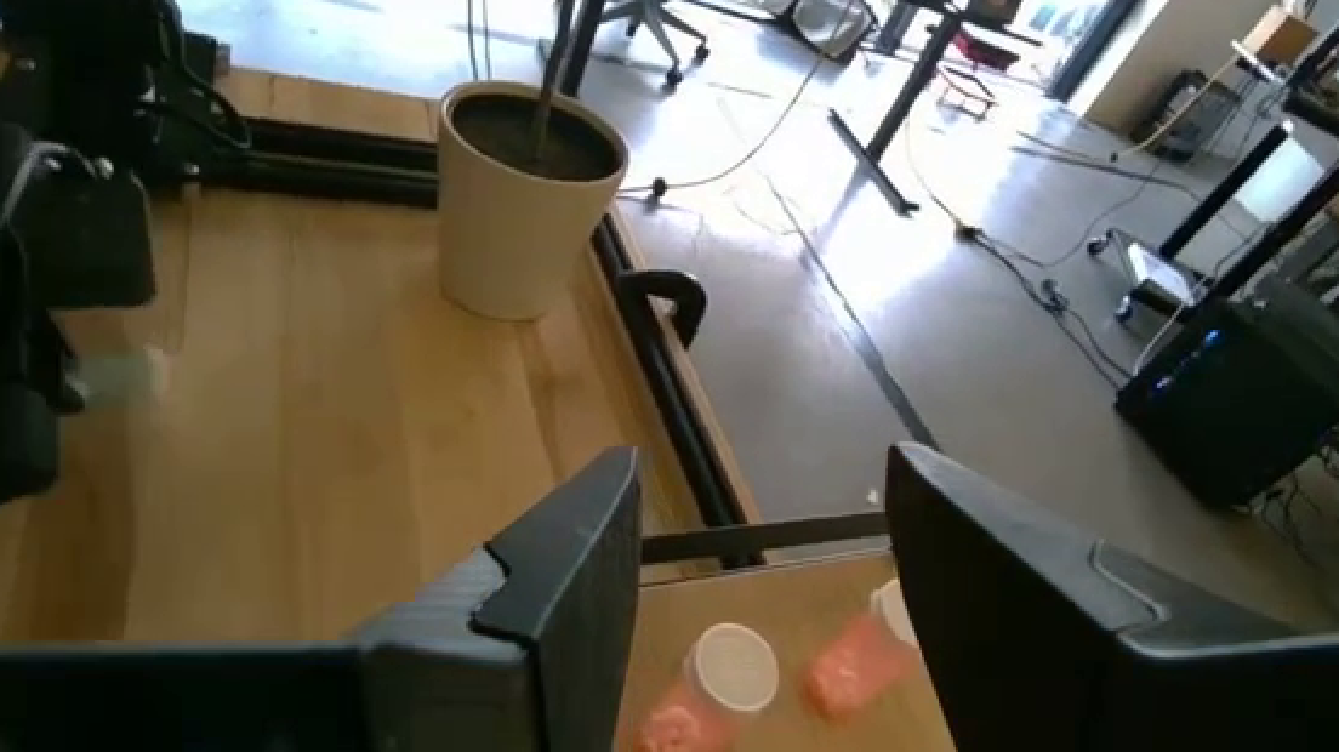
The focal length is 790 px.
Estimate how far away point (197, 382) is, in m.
0.468
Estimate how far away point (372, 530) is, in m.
0.444
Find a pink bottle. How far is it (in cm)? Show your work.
Location: (867, 658)
Opposite edges: (844, 628), (887, 687)
Size in the image = √((887 − 844)² + (687 − 628)²) = 73 px
Real size ≈ 2.5 cm
Depth = focal length × real size ÷ size in the image = 790 × 2.5 ÷ 73 = 27.1 cm
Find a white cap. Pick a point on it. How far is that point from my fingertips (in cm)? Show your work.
Where the fingertips would meet: at (778, 474), depth ≈ 10.9 cm
White cap: at (731, 663), depth ≈ 22.9 cm
Forward = object depth − fingertip depth = 22.9 − 10.9 = 12.0 cm
Right of the fingertips ≈ -0.2 cm
Down from the fingertips ≈ 7.6 cm
Total distance = √(forward² + right² + down²) = √(12.0² + (-0.2)² + 7.6²) = 14.2 cm
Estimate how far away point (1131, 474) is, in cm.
247.7
